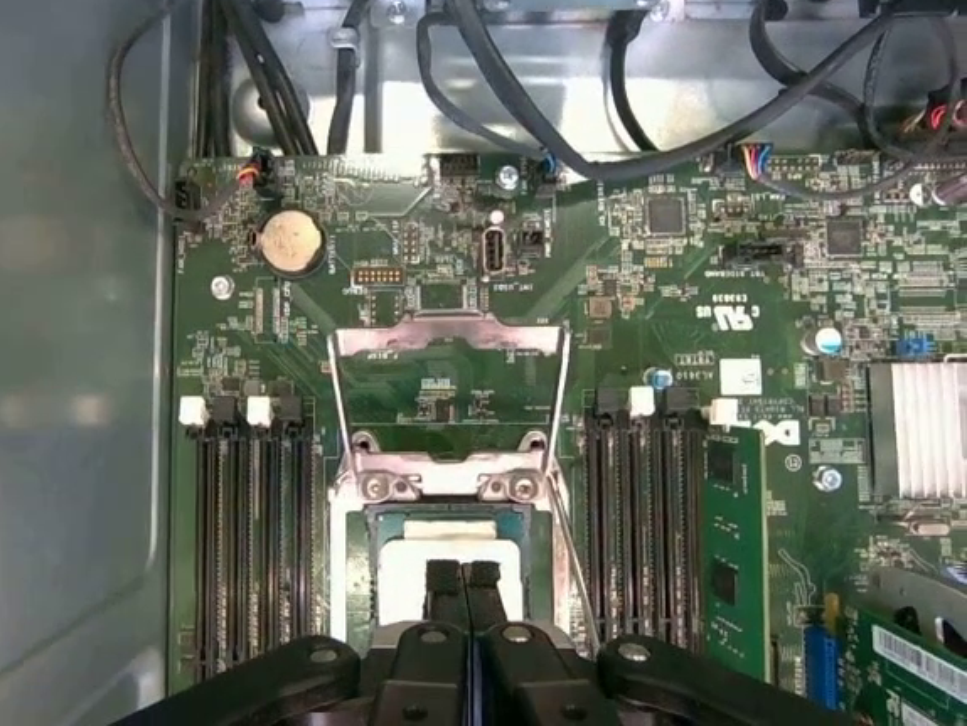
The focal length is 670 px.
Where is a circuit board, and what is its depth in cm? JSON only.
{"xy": [721, 312], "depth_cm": 21.6}
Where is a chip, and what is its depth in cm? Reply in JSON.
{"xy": [666, 211], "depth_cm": 21.9}
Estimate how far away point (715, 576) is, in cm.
19.6
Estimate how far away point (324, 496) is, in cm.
21.4
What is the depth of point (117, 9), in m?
0.19
